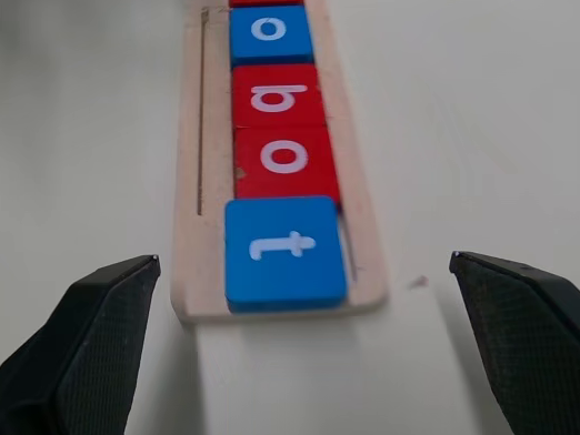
[request] Would you say the long pale-wood grooved tray @ (188, 222) sits under 3.4 inches away from the camera? Reply YES or NO.
[reply] NO
[request] Does the gap between the lens and pixel (111, 372) exceed 1.2 inches? Reply YES or NO.
[reply] YES
[request] please estimate depth for pixel (162, 39)
[reply] About 7.4 inches
[request] Estimate the distance between the camera and pixel (231, 333).
[reply] About 4.7 inches
[request] Work out which of pixel (377, 242) and pixel (161, 411) is closer to the camera.
[reply] Pixel (161, 411)
